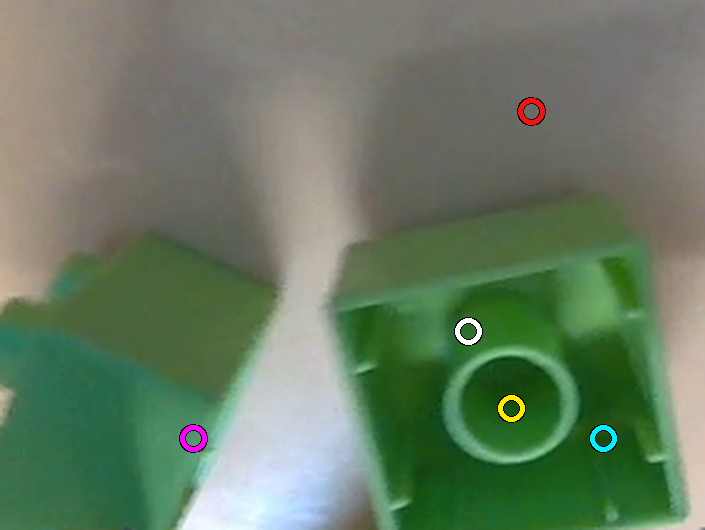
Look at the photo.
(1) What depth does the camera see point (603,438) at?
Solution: Around 0.11 m.
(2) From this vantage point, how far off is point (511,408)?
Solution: Around 0.11 m.
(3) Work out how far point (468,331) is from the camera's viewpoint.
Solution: Around 0.10 m.
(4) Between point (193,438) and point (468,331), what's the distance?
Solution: Around 0.03 m.
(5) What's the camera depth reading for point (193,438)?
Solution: Around 0.10 m.
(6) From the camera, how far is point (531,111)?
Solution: Around 0.11 m.
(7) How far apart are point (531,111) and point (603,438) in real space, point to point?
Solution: Around 0.04 m.
